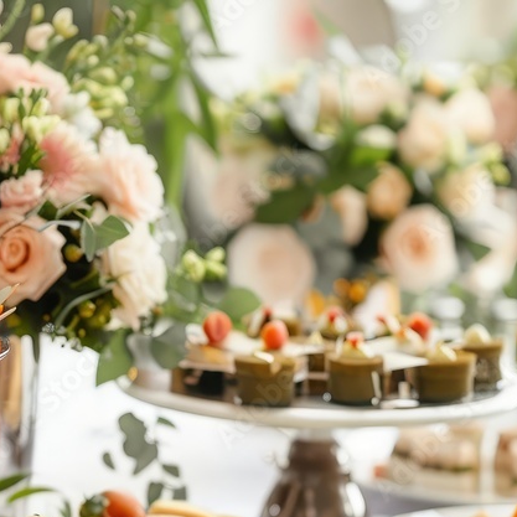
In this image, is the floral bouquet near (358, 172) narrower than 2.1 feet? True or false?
True.

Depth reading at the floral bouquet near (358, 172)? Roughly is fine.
7 feet.

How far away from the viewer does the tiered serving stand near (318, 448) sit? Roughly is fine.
6 feet.

